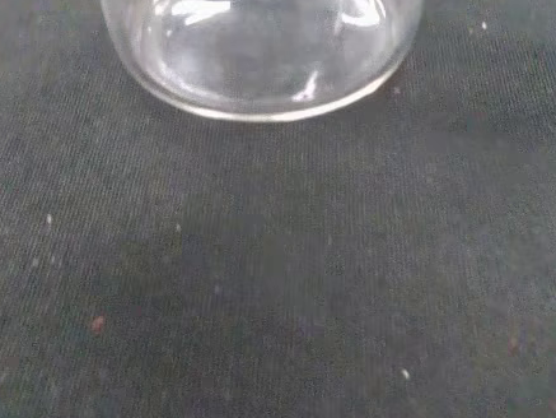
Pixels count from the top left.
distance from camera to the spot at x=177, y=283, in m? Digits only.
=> 0.124
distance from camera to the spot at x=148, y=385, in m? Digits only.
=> 0.112
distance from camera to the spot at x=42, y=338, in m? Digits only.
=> 0.118
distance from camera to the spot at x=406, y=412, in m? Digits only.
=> 0.109
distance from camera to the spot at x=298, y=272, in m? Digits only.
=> 0.125
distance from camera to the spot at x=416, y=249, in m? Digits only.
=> 0.128
